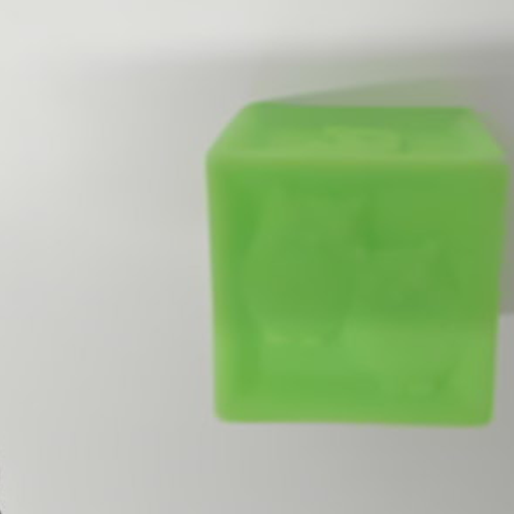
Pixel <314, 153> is 2 inches above the table.
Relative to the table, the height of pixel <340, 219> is 2 inches.
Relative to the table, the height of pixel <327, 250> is 2 inches.
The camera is 8 inches above the table.
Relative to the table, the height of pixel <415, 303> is 2 inches.
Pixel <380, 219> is 2 inches above the table.
